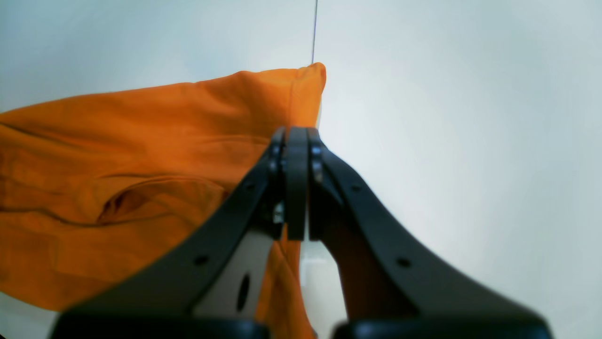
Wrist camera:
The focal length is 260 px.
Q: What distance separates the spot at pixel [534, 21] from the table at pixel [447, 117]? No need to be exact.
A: About 99mm.
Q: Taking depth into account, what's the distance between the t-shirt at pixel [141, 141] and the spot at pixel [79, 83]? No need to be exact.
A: Roughly 124mm.
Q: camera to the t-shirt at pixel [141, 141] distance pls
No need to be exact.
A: Estimated at 180mm.
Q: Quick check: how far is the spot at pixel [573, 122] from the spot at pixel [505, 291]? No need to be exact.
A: Around 129mm, point to point.
